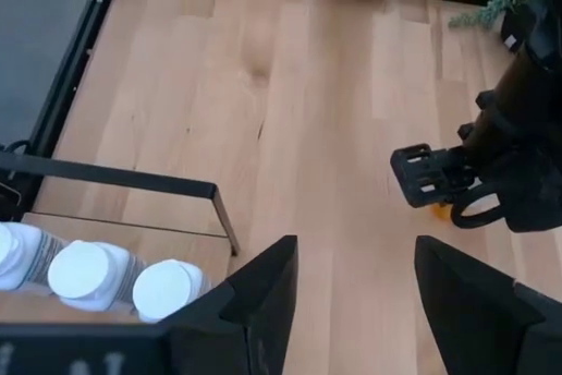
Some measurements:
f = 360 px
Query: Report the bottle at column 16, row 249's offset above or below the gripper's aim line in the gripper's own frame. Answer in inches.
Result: 2.7 in down
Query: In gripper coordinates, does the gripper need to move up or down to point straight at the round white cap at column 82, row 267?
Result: down
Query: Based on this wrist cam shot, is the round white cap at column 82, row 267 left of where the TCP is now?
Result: yes
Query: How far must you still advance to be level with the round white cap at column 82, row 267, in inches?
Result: 4.5 in
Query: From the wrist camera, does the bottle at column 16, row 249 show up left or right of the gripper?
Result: left
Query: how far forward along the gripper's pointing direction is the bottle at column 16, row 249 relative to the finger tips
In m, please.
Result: 0.123 m
